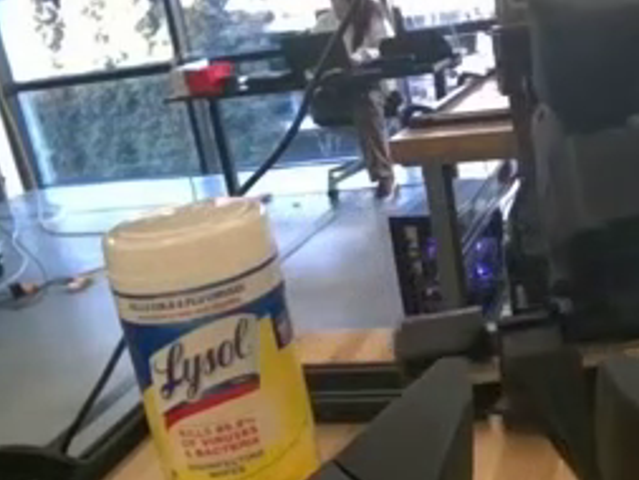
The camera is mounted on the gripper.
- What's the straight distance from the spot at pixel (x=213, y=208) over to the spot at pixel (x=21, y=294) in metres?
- approximately 3.97 m
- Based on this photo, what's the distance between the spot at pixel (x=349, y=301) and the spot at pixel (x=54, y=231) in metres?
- approximately 2.53 m
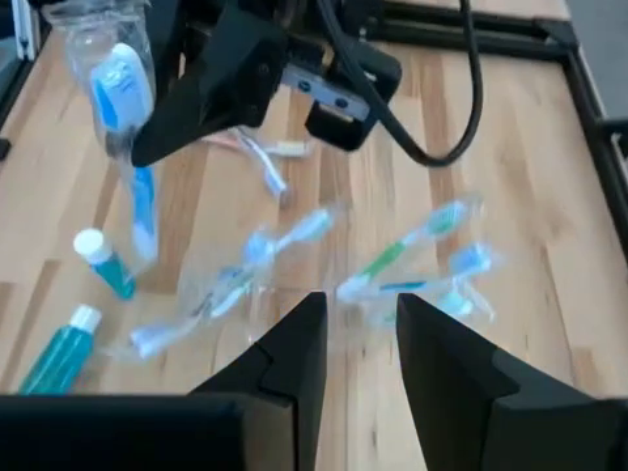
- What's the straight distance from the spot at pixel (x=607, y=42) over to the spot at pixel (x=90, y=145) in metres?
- approximately 2.51 m
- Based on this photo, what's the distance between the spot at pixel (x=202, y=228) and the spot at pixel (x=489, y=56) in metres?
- approximately 0.49 m
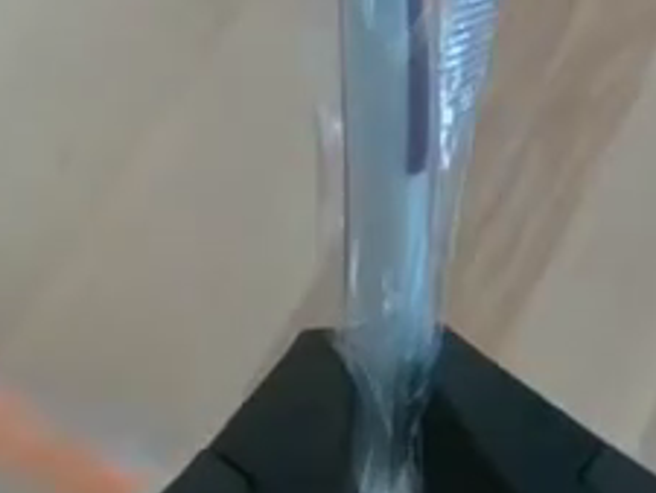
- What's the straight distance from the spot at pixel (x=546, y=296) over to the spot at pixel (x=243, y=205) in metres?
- approximately 0.07 m
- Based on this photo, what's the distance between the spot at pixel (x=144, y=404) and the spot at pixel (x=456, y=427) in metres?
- approximately 0.10 m
